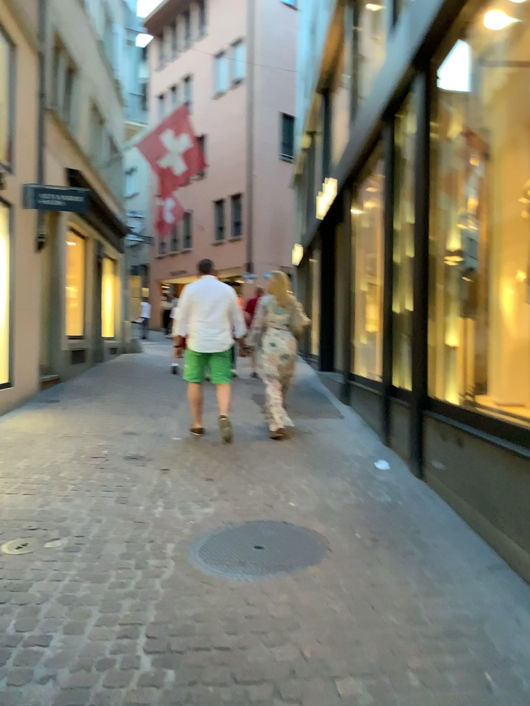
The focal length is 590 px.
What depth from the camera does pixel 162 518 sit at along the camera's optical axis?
3443mm

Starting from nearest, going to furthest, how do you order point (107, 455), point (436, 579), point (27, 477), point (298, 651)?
point (298, 651), point (436, 579), point (27, 477), point (107, 455)

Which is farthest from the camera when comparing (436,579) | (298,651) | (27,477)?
(27,477)

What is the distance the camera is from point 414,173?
4.35 m

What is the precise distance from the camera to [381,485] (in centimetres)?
394

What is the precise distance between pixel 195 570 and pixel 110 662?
719 millimetres

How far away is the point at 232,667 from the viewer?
6.70 ft

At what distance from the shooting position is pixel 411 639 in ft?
7.13

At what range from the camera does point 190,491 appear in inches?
154

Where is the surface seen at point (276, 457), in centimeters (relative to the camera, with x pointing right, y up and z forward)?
(10, -88, 461)

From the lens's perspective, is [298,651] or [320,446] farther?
[320,446]

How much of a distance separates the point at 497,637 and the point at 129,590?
1.52 meters

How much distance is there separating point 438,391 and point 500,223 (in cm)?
121

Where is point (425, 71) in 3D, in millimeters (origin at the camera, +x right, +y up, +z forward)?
(1168, 1984, 4254)

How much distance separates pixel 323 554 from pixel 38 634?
1332mm

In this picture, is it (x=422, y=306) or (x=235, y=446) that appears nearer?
(x=422, y=306)

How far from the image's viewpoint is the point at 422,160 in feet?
14.2

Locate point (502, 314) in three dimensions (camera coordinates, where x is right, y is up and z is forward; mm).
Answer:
(1755, 227, 4320)

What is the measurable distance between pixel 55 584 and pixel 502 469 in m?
2.17

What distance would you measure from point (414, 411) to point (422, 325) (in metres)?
0.62

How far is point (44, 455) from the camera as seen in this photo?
4641mm

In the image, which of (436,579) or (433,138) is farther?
(433,138)

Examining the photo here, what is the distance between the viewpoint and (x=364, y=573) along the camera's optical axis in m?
2.69
